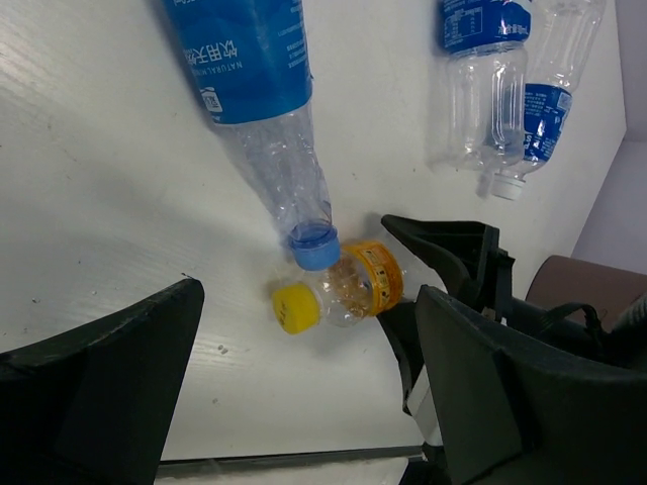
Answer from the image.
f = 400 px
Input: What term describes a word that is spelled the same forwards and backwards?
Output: A palindrome
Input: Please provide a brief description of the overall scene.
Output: Several clear plastic bottles lie on a pale, slightly marked surface, most of them bearing blue labels. One bottle with a yellow cap and an orange-yellow label lies close to a black mechanical gripper that reaches in from the right. Large dark gripper fingers also occupy the lower corners of the view.
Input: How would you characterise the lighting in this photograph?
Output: Rather dim and uneven
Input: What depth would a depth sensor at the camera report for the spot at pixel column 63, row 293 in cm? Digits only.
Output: 19.5
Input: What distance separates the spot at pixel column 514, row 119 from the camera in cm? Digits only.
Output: 31.1
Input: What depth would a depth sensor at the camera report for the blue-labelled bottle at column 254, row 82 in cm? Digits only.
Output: 17.8
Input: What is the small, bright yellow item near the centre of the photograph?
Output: A bottle cap
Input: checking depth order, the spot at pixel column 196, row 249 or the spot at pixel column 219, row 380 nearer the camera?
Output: spot at pixel column 196, row 249
